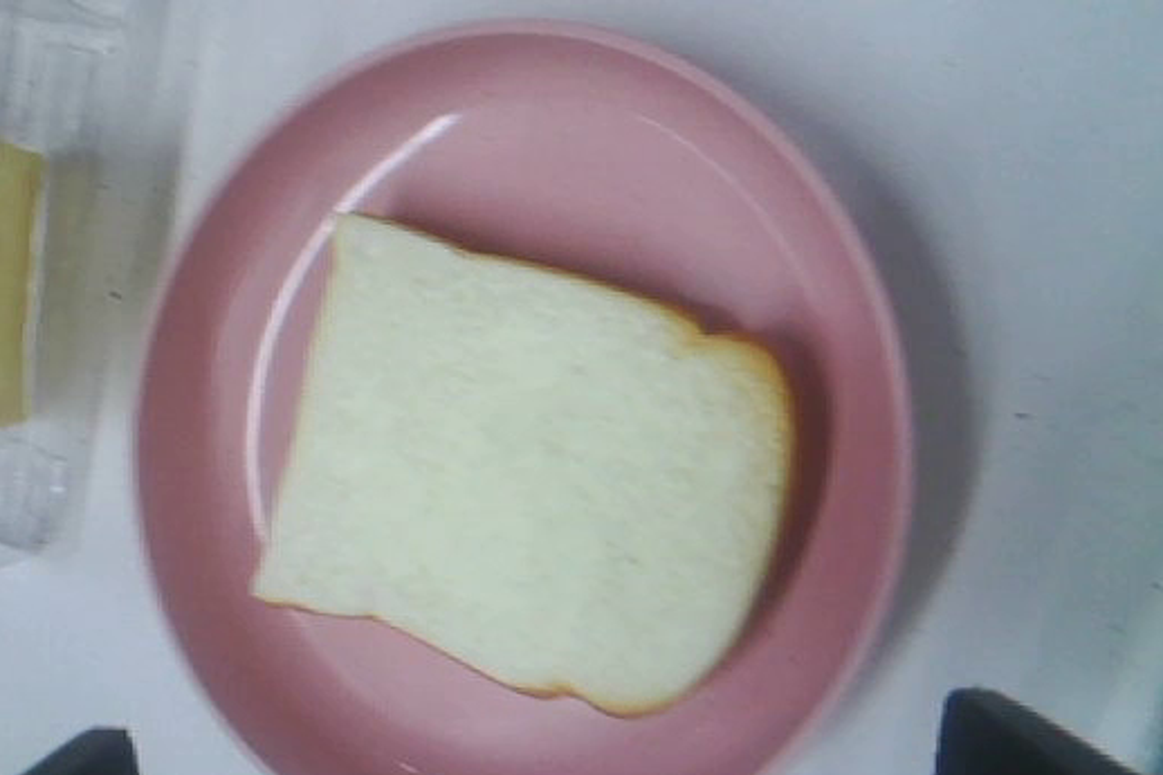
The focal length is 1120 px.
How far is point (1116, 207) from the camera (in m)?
0.239
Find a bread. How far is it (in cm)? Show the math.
Position in the image: (539, 472)
Opposite edges: (299, 411), (774, 547)
Apparent size = √((774 - 299)² + (547 - 411)²) = 494 px
Physical size ≈ 12.6 cm
Distance = focal length · physical size / apparent size = 1120 · 12.6 / 494 = 28.6 cm
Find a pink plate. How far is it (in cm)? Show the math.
Position in the image: (557, 144)
Opposite edges: (236, 730), (803, 163)
Apparent size = √((803 - 236)² + (730 - 163)²) = 802 px
Physical size ≈ 20.2 cm
Distance = focal length · physical size / apparent size = 1120 · 20.2 / 802 = 28.2 cm
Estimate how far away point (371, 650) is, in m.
0.317
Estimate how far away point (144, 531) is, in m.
0.312
